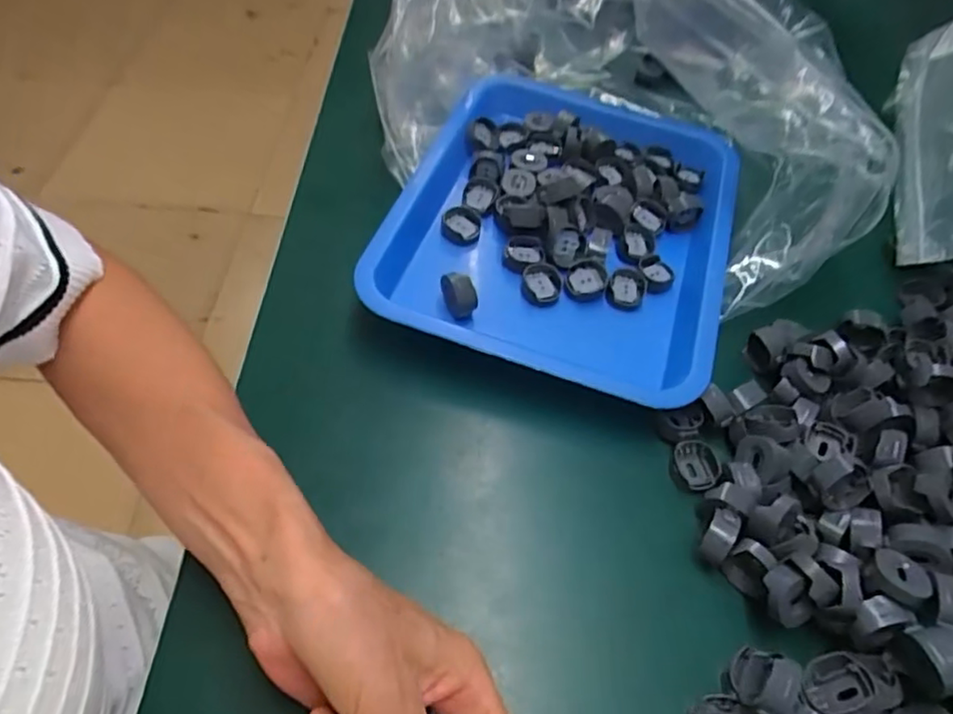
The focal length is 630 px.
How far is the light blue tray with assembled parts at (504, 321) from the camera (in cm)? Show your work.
Endpoints: (359, 258), (713, 372)
True size ≈ 26.5 cm
Size in the image = √((713 − 359)² + (372 − 258)²) = 372 px
Distance from the camera = focal length × true size ÷ size in the image = 630 × 26.5 ÷ 372 = 44.9 cm
